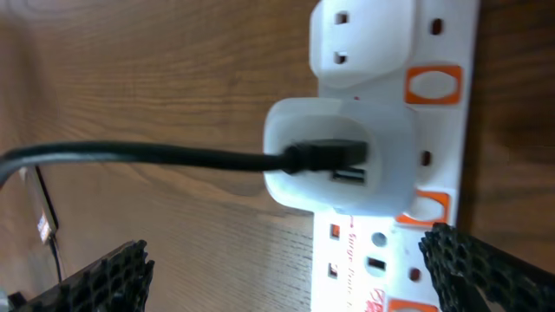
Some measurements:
Find out if point [395, 159] is farther than 4.1 centimetres from the camera
(Y/N) -> Y.
Is point [277, 104] nearer to the camera than point [334, 268], or the other way round? -> Point [277, 104].
Does the camera see point [391, 255] at a greater distance than point [338, 103]? (Y/N) -> Y.
What distance separates point [203, 61] from the camera? Use cm. -> 23.0 centimetres.
Tell me the distance from the viewpoint to point [252, 206]. Use cm. -> 21.5 centimetres.
